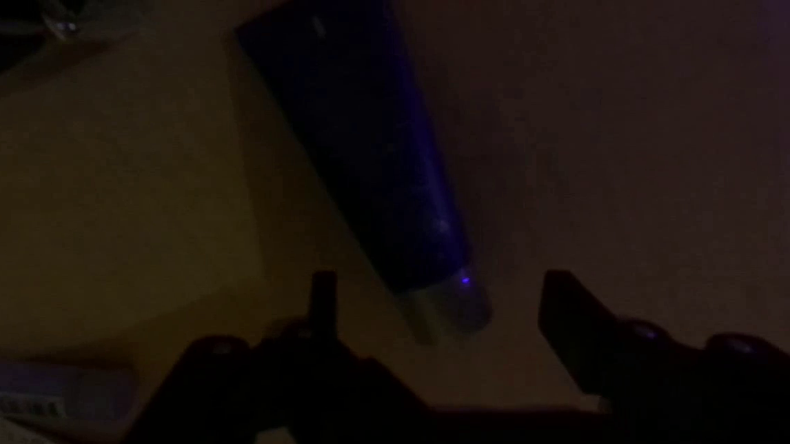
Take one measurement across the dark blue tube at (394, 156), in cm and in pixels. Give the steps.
True size ≈ 3.8 cm
Opposite edges: (330, 195), (434, 133)
Size in pixels = √((434 - 330)² + (195 - 133)²) = 121 px
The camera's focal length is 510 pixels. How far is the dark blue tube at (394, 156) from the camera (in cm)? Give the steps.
Distance = focal length × true size / size in pixels = 510 × 3.8 / 121 = 16.0 cm
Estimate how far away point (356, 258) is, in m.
0.188
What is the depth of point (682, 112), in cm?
17.3
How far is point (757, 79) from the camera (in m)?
0.170
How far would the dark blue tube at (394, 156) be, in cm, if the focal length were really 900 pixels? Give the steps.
Distance = focal length × true size / size in pixels = 900 × 3.8 / 121 = 28.3 cm
